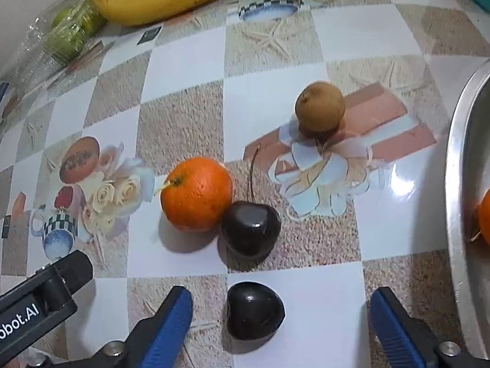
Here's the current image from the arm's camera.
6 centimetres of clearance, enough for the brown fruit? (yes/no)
Yes

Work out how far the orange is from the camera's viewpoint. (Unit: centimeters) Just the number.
12

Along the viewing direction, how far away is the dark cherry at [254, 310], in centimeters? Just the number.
11

